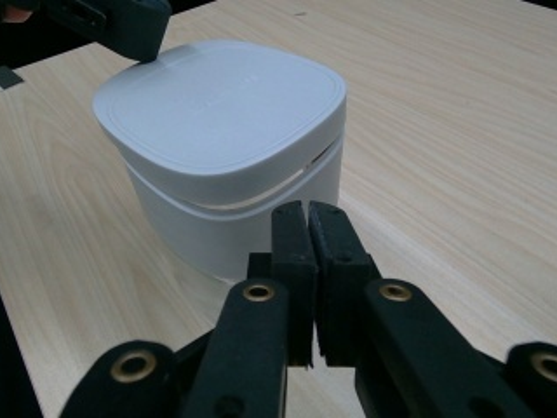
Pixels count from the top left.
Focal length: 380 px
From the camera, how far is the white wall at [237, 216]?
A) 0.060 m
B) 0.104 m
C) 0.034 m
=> B
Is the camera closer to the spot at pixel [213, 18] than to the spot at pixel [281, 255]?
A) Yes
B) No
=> B
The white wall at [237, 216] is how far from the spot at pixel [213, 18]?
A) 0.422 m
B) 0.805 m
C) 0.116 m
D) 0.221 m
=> A
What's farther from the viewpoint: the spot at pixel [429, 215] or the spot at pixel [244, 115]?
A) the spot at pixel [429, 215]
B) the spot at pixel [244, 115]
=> A
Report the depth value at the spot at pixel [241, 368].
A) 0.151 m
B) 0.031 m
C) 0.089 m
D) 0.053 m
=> D
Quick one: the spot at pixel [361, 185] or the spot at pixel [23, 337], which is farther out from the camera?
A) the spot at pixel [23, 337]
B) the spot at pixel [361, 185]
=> B
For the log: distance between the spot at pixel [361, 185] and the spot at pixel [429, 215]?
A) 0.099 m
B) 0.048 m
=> B
